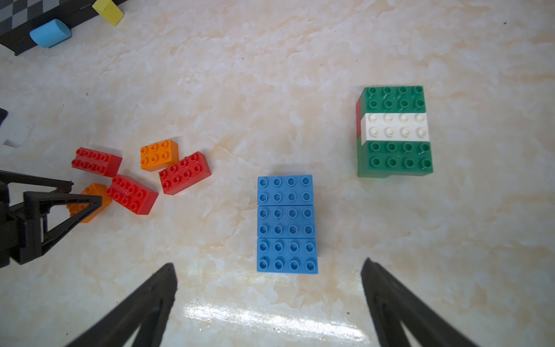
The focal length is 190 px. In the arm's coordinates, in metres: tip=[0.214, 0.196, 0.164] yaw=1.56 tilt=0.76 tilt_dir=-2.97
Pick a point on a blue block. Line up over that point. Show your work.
Blue block: at (288, 222)
Where the gripper would land: (291, 251)
Error right in the picture ≈ -0.003 m
Error up in the picture ≈ 0.028 m
Picture right, in the arm's axes = (cos(yaw), sin(yaw)) = (cos(1.56), sin(1.56)) = (0.011, 1.000)
Picture up, in the arm's axes = (-sin(yaw), cos(yaw)) = (-1.000, 0.011)
Move = error right × picture right + error up × picture up = -0.003 × (0.011, 1.000) + 0.028 × (-1.000, 0.011) = (-0.028, -0.003) m
Goal = tip + move = (0.214, 0.196) + (-0.028, -0.003) = (0.186, 0.193) m
Distance to move = √((-0.028)² + (-0.003)²) = 0.028 m
Lined up to begin with (within 0.02 m)? 0.028 ≥ 0.02, so no
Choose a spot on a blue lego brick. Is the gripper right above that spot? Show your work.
Blue lego brick: at (282, 190)
Where the gripper would land: (291, 251)
Error right in the picture ≈ -0.010 m
Error up in the picture ≈ 0.060 m
Picture right, in the arm's axes = (cos(yaw), sin(yaw)) = (cos(1.56), sin(1.56)) = (0.011, 1.000)
Picture up, in the arm's axes = (-sin(yaw), cos(yaw)) = (-1.000, 0.011)
Move = error right × picture right + error up × picture up = -0.010 × (0.011, 1.000) + 0.060 × (-1.000, 0.011) = (-0.060, -0.009) m
Goal = tip + move = (0.214, 0.196) + (-0.060, -0.009) = (0.154, 0.187) m
Distance to move = √((-0.060)² + (-0.009)²) = 0.061 m
Lined up (within 0.02 m)? 0.061 ≥ 0.02, so no
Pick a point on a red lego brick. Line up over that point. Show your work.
Red lego brick: at (188, 171)
Where the gripper would land: (291, 251)
Error right in the picture ≈ -0.140 m
Error up in the picture ≈ 0.090 m
Picture right, in the arm's axes = (cos(yaw), sin(yaw)) = (cos(1.56), sin(1.56)) = (0.011, 1.000)
Picture up, in the arm's axes = (-sin(yaw), cos(yaw)) = (-1.000, 0.011)
Move = error right × picture right + error up × picture up = -0.140 × (0.011, 1.000) + 0.090 × (-1.000, 0.011) = (-0.092, -0.139) m
Goal = tip + move = (0.214, 0.196) + (-0.092, -0.139) = (0.122, 0.057) m
Distance to move = √((-0.092)² + (-0.139)²) = 0.167 m
Lined up to begin with (within 0.02 m)? 0.167 ≥ 0.02, so no
